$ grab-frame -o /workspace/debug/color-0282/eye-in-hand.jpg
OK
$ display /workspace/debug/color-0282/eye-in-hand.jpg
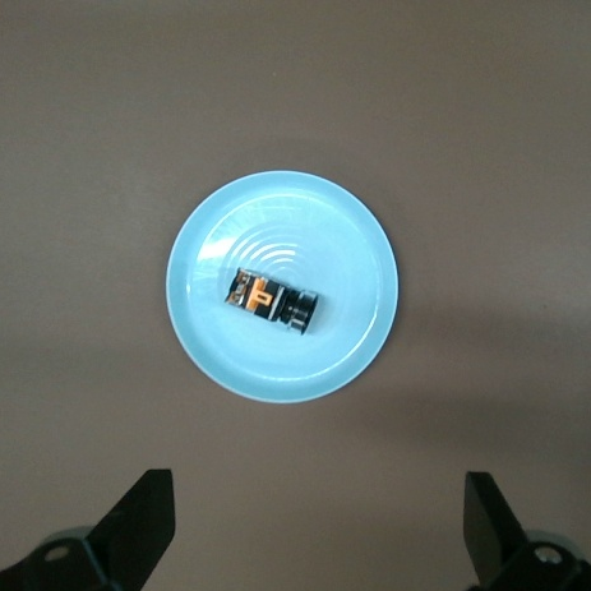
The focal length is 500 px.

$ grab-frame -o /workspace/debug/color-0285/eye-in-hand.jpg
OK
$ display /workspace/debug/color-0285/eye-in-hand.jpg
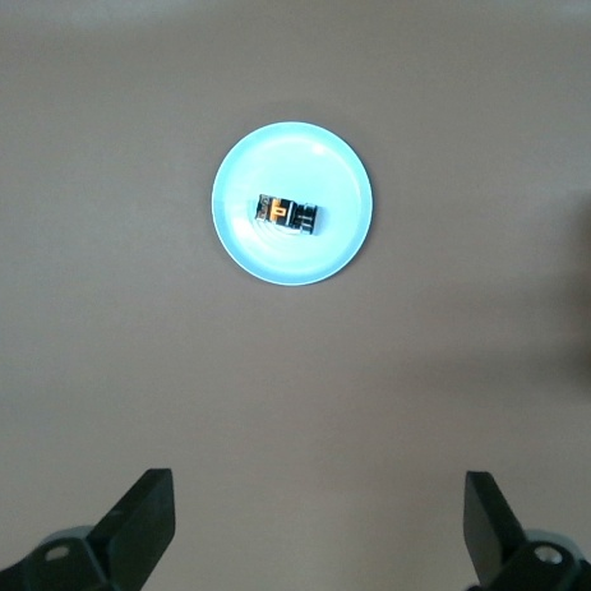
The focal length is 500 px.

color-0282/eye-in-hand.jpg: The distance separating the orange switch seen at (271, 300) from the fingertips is 22.8cm.
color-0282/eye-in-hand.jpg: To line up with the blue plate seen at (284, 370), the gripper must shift left.
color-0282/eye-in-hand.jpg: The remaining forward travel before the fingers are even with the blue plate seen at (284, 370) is 24.9cm.
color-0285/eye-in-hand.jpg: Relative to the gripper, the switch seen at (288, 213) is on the left.
